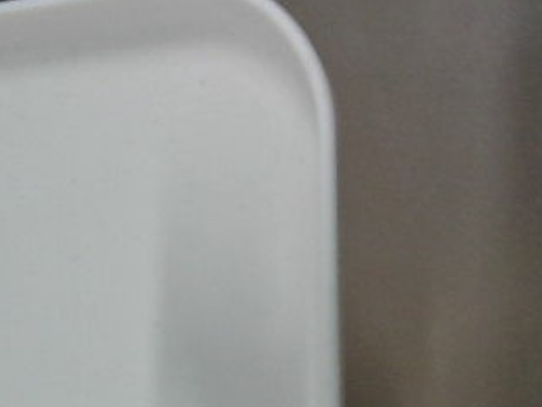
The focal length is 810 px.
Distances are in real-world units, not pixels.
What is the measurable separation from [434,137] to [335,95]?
0.040 m

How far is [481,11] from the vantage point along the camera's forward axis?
0.287 meters

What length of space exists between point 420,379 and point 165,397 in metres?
0.117

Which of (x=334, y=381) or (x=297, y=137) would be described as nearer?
(x=334, y=381)

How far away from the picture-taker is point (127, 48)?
20.0 centimetres

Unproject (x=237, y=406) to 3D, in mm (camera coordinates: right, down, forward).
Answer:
(-8, 48, 191)

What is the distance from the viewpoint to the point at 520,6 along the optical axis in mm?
282

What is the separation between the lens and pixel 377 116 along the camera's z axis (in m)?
0.296

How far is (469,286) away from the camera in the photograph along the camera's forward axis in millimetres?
278

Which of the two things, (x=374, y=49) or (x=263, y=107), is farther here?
(x=374, y=49)

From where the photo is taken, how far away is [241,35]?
19.3 centimetres

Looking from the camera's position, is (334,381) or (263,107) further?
(263,107)

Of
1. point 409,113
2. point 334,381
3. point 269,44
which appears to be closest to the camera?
point 334,381

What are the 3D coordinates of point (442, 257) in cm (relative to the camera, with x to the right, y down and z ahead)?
(6.0, 1.9, 28.2)

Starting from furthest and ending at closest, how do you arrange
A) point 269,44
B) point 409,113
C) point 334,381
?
point 409,113
point 269,44
point 334,381

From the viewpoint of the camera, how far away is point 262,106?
19.3 centimetres

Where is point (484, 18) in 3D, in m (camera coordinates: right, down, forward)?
(0.075, -0.065, 0.286)

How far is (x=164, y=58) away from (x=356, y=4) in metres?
0.125

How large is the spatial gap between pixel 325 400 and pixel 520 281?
0.125 meters

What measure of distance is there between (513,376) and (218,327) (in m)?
0.125

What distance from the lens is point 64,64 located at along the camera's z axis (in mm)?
203

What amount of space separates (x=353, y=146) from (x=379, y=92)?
0.072 feet

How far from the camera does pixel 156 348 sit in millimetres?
195
